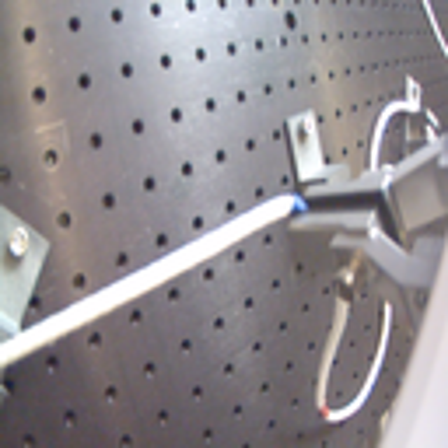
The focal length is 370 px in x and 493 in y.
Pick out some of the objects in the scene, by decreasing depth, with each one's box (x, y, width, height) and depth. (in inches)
1. white cable: [371, 102, 45, 70]; 13.5 in
2. metal bracket: [287, 108, 63, 78]; 10.5 in
3. metal bracket: [0, 206, 49, 137]; 6.1 in

